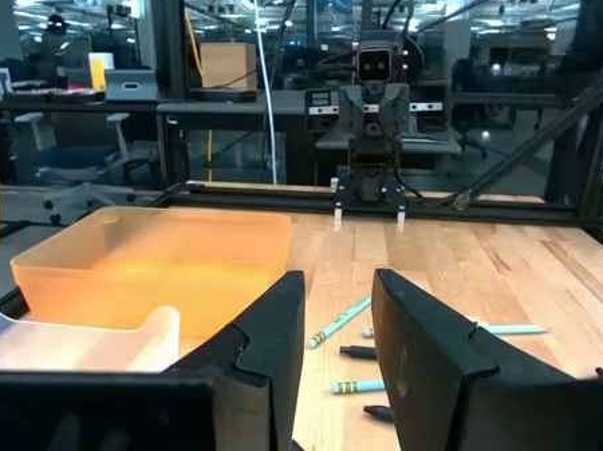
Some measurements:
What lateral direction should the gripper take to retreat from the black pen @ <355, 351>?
left

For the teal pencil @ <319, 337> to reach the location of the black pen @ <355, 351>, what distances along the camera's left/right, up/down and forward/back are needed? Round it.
3 cm to the right / 1 cm down / 2 cm back

